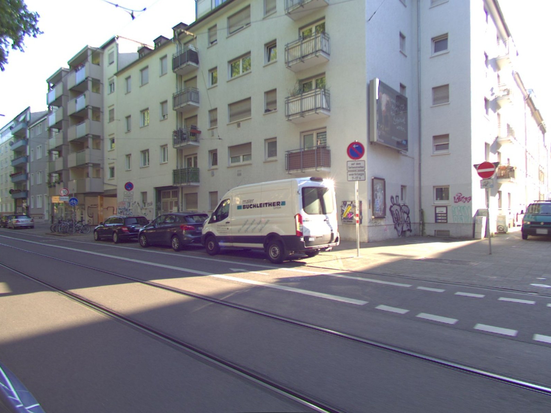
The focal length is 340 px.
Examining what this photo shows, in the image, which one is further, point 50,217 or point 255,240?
point 50,217

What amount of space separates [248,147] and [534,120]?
41061 mm

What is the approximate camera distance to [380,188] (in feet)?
53.5

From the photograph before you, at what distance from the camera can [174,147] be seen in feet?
81.2

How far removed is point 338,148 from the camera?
16417 millimetres

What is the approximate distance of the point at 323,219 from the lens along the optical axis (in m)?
10.4

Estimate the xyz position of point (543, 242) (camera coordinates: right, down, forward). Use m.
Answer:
(12.51, 1.64, 15.99)

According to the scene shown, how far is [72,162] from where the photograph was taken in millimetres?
36590

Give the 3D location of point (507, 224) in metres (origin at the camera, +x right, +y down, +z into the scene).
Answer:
(14.06, 1.08, 20.77)

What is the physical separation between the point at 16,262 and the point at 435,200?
63.1 ft

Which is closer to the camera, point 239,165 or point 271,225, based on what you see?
point 271,225

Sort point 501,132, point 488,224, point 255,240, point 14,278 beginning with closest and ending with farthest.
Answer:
point 14,278 < point 255,240 < point 488,224 < point 501,132

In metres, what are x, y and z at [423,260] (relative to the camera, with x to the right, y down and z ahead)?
(4.53, 1.62, 10.52)

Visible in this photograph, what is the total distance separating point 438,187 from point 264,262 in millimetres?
12790

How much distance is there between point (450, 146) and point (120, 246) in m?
18.2

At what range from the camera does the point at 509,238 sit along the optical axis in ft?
58.8

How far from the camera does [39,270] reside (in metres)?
9.28

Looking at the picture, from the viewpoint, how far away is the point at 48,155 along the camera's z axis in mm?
42585

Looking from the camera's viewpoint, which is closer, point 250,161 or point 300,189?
point 300,189

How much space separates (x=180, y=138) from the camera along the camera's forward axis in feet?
80.9

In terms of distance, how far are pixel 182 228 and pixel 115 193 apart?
73.7 ft

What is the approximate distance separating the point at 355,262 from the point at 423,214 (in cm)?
1069

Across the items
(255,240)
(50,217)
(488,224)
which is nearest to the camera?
(255,240)
